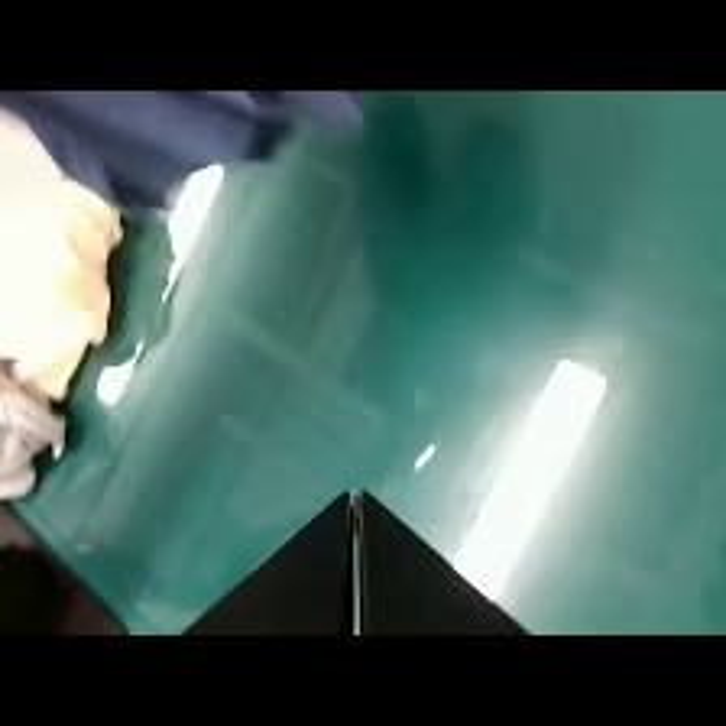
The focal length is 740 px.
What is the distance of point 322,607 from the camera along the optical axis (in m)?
0.112

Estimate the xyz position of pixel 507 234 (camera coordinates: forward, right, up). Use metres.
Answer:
(0.546, 0.141, 0.124)

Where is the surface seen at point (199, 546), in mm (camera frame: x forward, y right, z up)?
(669, -104, -129)

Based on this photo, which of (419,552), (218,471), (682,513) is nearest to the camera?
(419,552)

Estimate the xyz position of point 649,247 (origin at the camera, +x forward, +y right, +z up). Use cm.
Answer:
(48.9, 22.0, 10.2)

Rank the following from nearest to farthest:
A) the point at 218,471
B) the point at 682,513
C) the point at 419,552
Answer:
the point at 419,552
the point at 682,513
the point at 218,471

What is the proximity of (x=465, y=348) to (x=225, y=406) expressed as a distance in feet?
0.762

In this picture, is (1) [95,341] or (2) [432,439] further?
(1) [95,341]

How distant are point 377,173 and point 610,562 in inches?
13.86

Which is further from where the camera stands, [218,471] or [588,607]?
[218,471]

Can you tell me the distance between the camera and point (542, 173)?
537 mm

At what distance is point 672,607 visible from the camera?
0.456 meters

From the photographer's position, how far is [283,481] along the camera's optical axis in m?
0.626

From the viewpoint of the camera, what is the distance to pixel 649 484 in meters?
0.471

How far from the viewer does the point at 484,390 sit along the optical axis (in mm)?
538

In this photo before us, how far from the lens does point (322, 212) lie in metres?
0.640

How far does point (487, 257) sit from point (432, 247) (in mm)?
47

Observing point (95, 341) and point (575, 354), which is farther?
point (95, 341)

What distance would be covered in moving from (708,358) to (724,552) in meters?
0.119

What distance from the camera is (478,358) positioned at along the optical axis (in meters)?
0.545

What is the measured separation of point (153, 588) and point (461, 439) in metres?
0.331

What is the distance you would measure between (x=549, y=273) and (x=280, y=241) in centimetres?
24.5

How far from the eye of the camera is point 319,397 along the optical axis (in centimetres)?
61.7
